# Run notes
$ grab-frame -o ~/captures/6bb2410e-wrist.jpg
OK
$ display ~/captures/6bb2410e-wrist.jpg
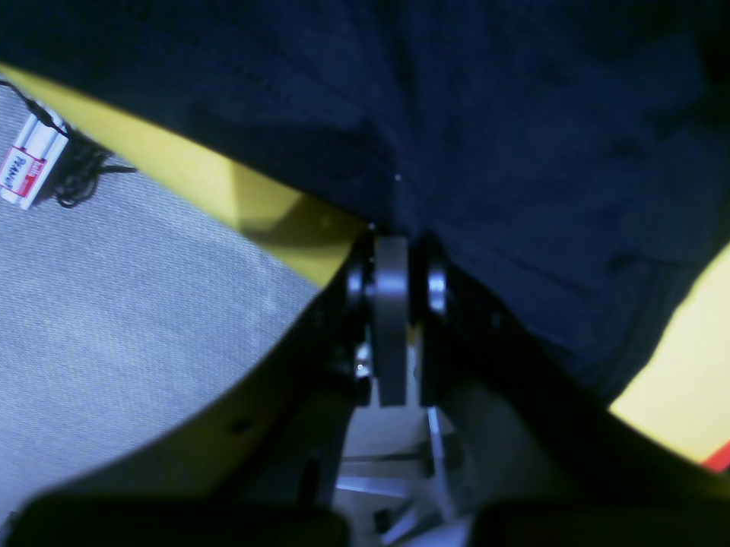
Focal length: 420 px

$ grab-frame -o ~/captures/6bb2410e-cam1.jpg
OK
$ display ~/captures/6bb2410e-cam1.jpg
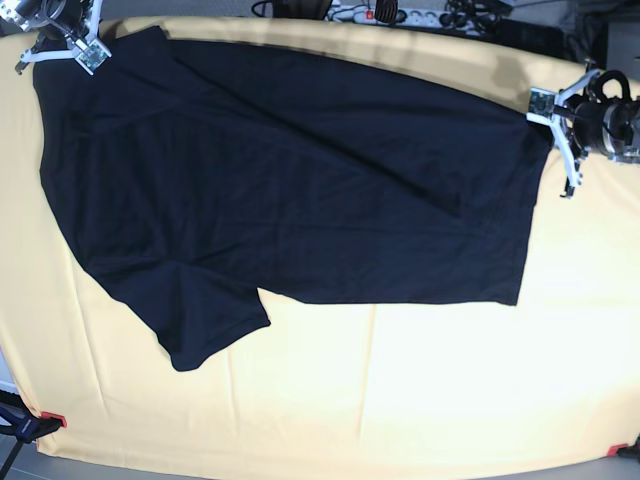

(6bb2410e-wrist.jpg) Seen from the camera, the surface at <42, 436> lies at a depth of 1.078m.
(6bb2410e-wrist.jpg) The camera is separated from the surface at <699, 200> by 0.149m.
